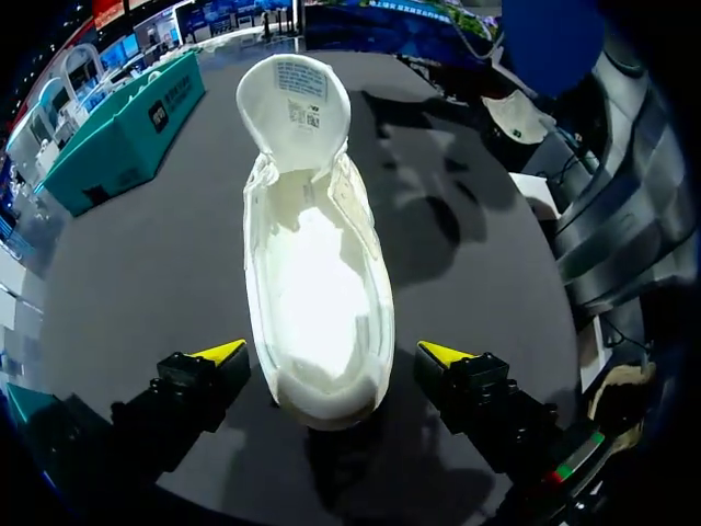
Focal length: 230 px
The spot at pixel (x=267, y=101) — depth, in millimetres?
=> Estimated at 109 mm.
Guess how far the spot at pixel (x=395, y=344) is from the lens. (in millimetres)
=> 192 mm from the camera.
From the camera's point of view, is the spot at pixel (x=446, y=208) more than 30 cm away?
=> nope
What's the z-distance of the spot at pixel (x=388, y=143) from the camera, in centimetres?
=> Looks like 30.8 cm.
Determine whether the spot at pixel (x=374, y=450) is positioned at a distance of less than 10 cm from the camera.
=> nope
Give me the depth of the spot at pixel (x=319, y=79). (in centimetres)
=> 9.2 cm.
